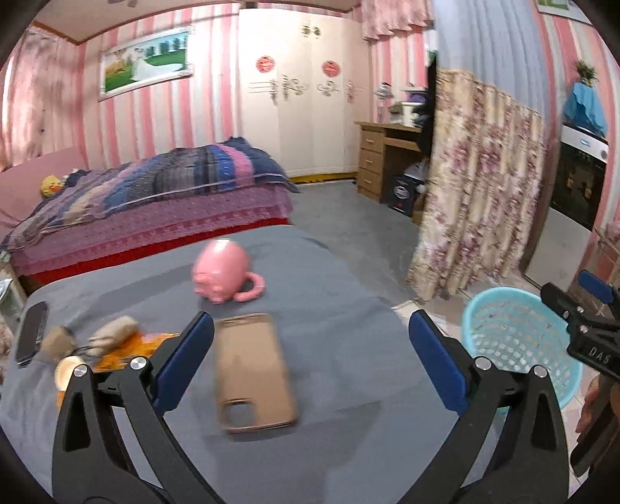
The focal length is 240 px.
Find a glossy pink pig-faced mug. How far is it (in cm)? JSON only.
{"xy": [223, 275], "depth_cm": 30.9}
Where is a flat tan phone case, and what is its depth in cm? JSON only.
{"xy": [254, 370], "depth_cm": 22.9}
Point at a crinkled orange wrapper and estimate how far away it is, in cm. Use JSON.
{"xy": [128, 347], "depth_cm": 22.2}
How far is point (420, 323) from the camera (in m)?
0.095
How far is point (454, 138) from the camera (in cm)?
62.3
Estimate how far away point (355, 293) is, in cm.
33.6
